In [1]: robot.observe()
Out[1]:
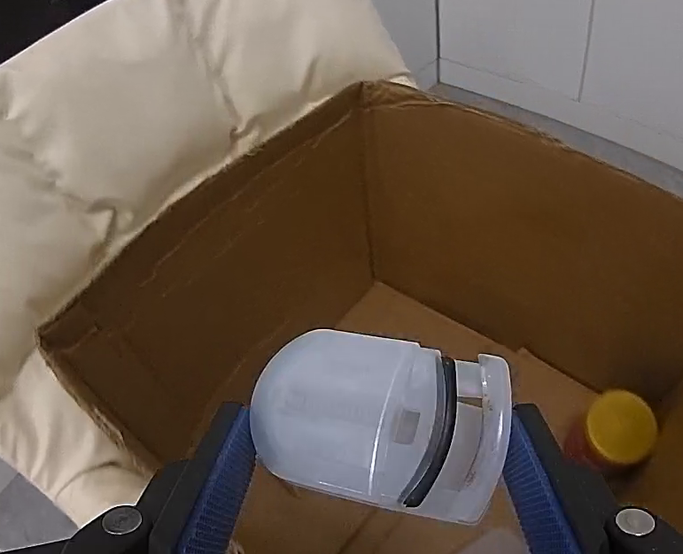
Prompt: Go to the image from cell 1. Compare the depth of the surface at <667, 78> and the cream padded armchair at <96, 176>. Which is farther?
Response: The surface at <667, 78>, I'd say.

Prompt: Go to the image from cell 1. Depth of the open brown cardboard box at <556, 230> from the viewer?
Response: Approximately 0.343 m.

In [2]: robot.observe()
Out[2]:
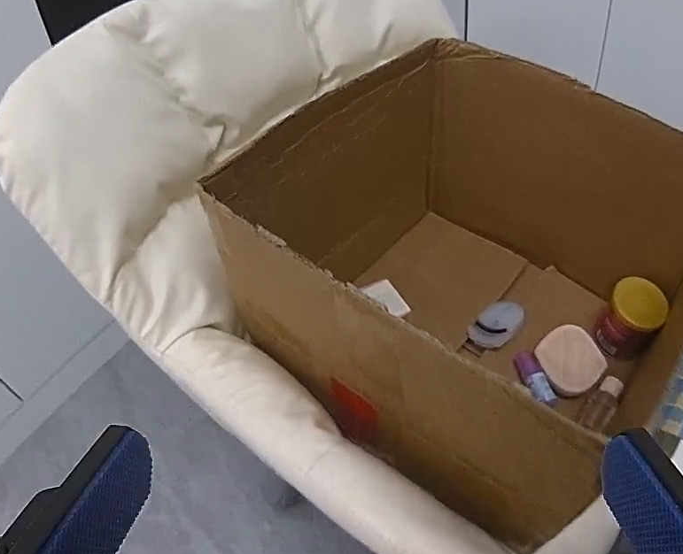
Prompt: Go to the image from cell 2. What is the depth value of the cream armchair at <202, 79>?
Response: I'd estimate 0.460 m.

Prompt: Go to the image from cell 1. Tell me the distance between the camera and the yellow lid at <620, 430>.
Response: It's 0.337 m away.

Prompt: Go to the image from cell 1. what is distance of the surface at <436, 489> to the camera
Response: Close to 0.107 m.

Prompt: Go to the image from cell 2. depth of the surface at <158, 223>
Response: 0.432 m.

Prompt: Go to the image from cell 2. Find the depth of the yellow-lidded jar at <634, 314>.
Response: Its depth is about 0.430 m.

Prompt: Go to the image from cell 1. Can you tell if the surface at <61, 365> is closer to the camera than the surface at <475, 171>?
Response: Yes

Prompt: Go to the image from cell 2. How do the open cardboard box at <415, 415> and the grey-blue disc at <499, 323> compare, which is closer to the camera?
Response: The open cardboard box is closer to the camera.

